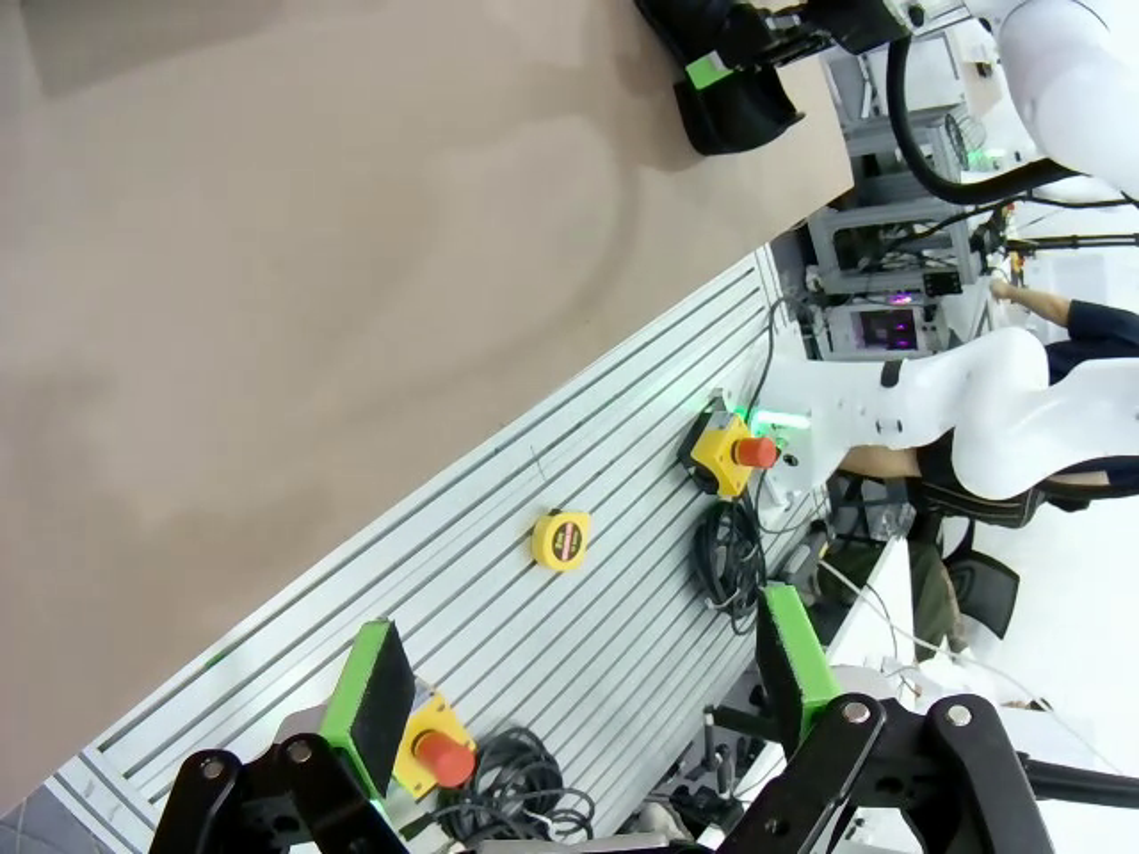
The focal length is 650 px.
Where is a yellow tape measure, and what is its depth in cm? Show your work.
Pixel: (561, 539)
Opposite edges: (559, 511), (559, 570)
Apparent span = 570 − 511 = 59 px
Real span ≈ 5.9 cm
Depth = focal length × real span ÷ apparent span = 650 × 5.9 ÷ 59 = 65.0 cm
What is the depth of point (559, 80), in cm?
43.9
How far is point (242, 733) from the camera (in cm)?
43.5
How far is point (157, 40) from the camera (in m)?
0.245
